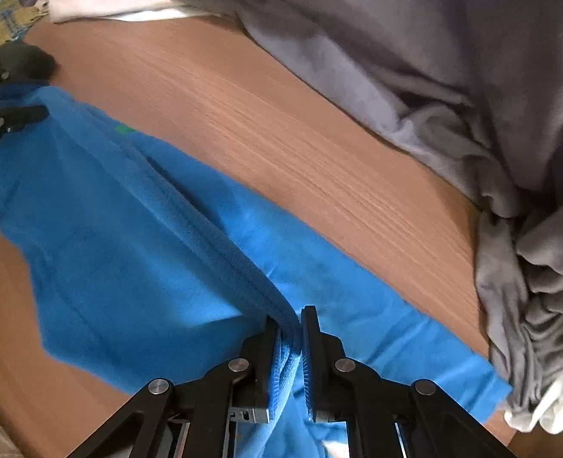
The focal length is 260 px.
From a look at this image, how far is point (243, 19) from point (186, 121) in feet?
0.472

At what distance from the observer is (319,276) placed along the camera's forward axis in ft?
0.625

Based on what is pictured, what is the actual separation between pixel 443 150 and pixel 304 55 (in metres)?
0.165

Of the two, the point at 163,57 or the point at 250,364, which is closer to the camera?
the point at 250,364

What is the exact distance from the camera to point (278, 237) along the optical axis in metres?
0.195

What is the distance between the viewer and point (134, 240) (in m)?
0.154

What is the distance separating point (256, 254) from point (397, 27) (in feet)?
0.720

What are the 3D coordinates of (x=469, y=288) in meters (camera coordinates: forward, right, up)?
(0.211, 0.187, -0.058)

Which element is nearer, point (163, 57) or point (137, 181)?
point (137, 181)

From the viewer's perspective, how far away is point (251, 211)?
197 mm

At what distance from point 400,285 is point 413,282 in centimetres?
1.4

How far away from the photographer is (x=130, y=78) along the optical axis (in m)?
0.220

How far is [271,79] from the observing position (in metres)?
0.233

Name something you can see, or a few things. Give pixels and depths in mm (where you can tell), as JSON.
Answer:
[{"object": "pants", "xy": [117, 239], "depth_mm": 154}, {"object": "table", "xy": [332, 140], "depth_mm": 225}, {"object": "small green logo", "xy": [123, 130]}, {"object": "black folded garment", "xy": [29, 61]}, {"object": "grey curtain", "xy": [460, 55], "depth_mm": 147}]

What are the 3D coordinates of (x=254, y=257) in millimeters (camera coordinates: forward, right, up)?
(189, -19, -21)

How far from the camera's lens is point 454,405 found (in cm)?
4.7

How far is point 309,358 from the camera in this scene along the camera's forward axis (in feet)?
0.263

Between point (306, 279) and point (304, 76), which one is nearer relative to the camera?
point (306, 279)
